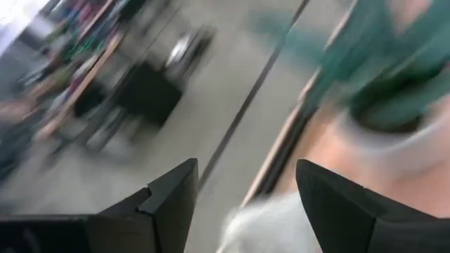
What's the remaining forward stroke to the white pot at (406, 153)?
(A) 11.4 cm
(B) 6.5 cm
A
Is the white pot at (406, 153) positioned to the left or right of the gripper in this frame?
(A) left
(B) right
B
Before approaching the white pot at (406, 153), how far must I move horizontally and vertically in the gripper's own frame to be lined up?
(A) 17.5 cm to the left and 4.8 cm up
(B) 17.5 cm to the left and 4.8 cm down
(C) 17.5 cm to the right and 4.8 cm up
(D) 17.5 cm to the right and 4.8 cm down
D
